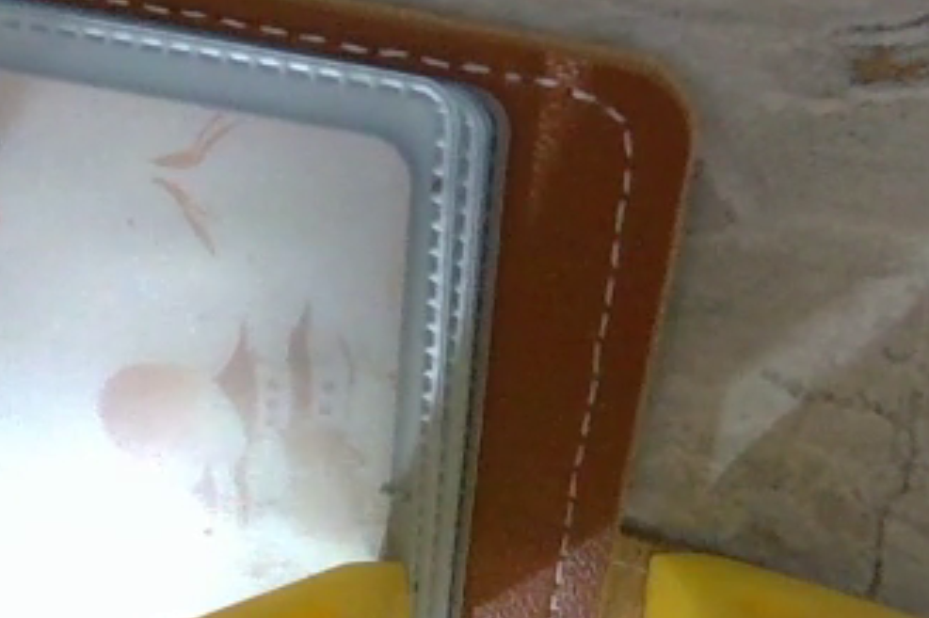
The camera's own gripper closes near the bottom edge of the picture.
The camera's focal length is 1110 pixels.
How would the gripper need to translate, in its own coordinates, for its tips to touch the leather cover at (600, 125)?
Shift 4 mm right, 43 mm up and 2 mm forward.

